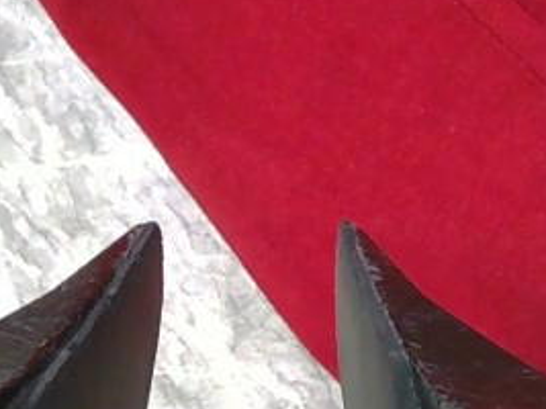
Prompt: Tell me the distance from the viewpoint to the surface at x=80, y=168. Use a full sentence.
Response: The picture puts the surface at x=80, y=168 at a depth of 11.4 inches.

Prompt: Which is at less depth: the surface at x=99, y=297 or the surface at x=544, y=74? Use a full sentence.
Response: Of the two, the surface at x=99, y=297 and the surface at x=544, y=74, the one nearest the camera is the surface at x=99, y=297.

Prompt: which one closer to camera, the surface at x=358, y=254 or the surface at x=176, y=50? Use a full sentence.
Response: In this photo, of the surface at x=358, y=254 and the surface at x=176, y=50, the one closer to the camera is the surface at x=358, y=254.

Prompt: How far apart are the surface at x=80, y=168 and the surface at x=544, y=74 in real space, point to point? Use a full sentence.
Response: The surface at x=80, y=168 and the surface at x=544, y=74 are 6.4 inches apart.

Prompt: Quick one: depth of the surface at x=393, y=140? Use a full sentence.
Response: The range from the camera to the surface at x=393, y=140 is 9.9 inches.

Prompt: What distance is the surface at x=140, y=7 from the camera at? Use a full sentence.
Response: The distance from the camera to the surface at x=140, y=7 is 10.7 inches.

